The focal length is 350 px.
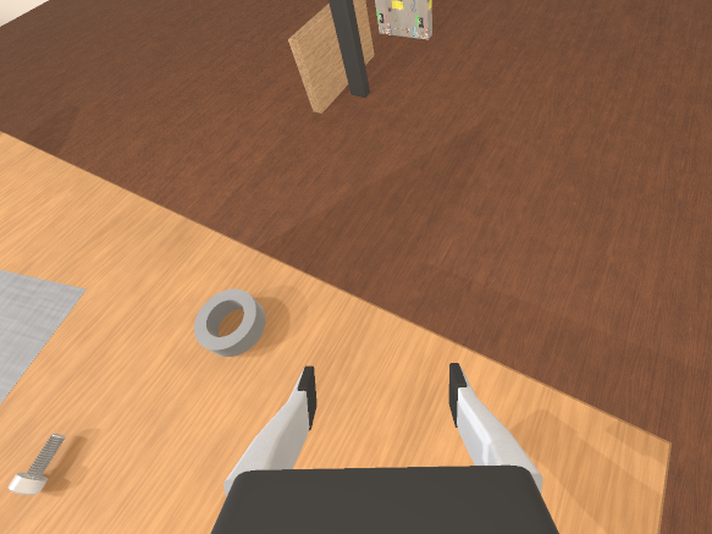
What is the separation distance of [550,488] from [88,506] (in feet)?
1.010

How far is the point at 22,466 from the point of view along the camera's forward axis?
29.6 centimetres

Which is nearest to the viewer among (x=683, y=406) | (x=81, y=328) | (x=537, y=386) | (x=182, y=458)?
(x=537, y=386)

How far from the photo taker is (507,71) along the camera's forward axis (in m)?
1.656

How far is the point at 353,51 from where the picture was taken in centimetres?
157.0

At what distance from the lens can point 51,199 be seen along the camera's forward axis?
1.515 ft

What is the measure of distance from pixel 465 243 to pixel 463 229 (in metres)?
0.064

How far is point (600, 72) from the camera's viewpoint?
1.522 m

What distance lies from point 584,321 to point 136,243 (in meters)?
1.119

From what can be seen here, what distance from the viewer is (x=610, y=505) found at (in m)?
0.205

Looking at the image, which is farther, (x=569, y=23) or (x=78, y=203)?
(x=569, y=23)

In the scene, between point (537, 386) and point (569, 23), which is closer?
point (537, 386)

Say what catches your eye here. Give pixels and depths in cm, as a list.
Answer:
- bolt [37,472]: 27.9 cm

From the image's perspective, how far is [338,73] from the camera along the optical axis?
175.5 cm

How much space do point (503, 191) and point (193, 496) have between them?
1326mm

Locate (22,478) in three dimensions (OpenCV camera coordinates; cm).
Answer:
(-22.8, 14.4, 27.1)

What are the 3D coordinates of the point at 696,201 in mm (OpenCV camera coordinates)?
(1169, -228, 1120)

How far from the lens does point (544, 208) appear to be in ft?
4.042
